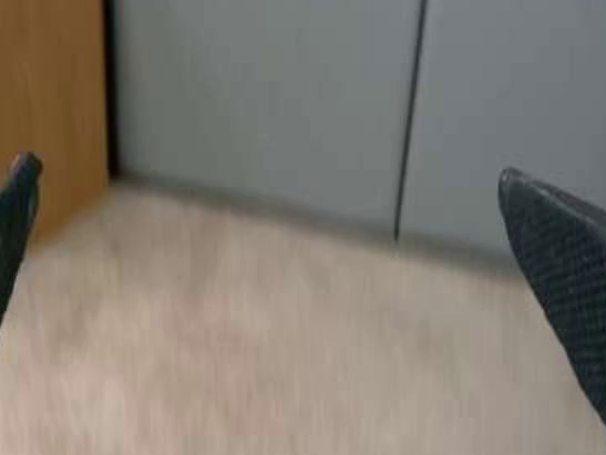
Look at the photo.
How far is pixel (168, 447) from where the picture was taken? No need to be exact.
0.56 m
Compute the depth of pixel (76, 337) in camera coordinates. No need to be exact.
0.69 m
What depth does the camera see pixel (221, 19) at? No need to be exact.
0.92 m
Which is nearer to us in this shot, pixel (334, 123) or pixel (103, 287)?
Pixel (103, 287)
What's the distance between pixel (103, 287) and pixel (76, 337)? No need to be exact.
0.10 m
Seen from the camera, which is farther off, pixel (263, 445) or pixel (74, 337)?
Pixel (74, 337)
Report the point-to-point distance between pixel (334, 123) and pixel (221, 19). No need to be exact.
0.24 m
